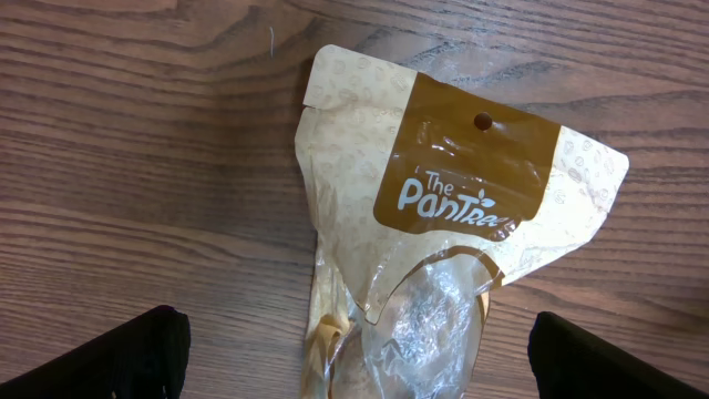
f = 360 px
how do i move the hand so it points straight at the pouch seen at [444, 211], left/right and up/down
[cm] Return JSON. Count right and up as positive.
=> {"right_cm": 3.7, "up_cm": 0.3}
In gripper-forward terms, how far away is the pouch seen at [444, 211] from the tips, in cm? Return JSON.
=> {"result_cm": 6.1}
